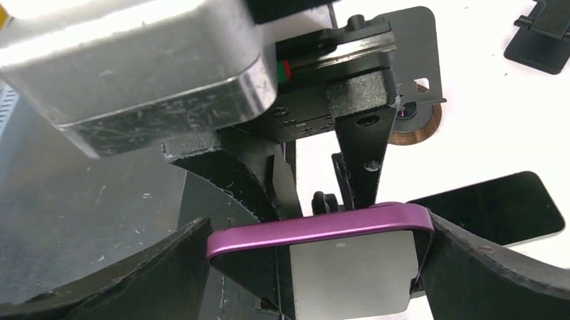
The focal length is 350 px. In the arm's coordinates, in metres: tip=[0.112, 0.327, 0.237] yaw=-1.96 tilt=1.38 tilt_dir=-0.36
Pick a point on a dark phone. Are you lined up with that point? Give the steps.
Dark phone: pixel (494, 210)
Spot straight below the gripper: (352, 299)
Error right in the picture ≈ 0.152 m
Error up in the picture ≈ 0.083 m
Picture right, in the arm's axes = (cos(yaw), sin(yaw)) = (cos(-1.96), sin(-1.96)) = (-0.379, -0.925)
Picture up, in the arm's axes = (-sin(yaw), cos(yaw)) = (0.925, -0.379)
Move = error right × picture right + error up × picture up = 0.152 × (-0.379, -0.925) + 0.083 × (0.925, -0.379) = (0.019, -0.172) m
Target = tip + move = (0.112, 0.327) + (0.019, -0.172) = (0.131, 0.155) m
Distance to move = √(0.019² + (-0.172)²) = 0.173 m
Lined up (within 0.02 m)? 0.173 ≥ 0.02, so no
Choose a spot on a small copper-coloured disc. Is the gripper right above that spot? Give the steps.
Small copper-coloured disc: pixel (415, 122)
Spot straight below the gripper: (352, 299)
Error right in the picture ≈ 0.088 m
Error up in the picture ≈ 0.202 m
Picture right, in the arm's axes = (cos(yaw), sin(yaw)) = (cos(-1.96), sin(-1.96)) = (-0.379, -0.925)
Picture up, in the arm's axes = (-sin(yaw), cos(yaw)) = (0.925, -0.379)
Move = error right × picture right + error up × picture up = 0.088 × (-0.379, -0.925) + 0.202 × (0.925, -0.379) = (0.153, -0.158) m
Target = tip + move = (0.112, 0.327) + (0.153, -0.158) = (0.265, 0.169) m
Distance to move = √(0.153² + (-0.158)²) = 0.220 m
Lined up (within 0.02 m)? 0.220 ≥ 0.02, so no
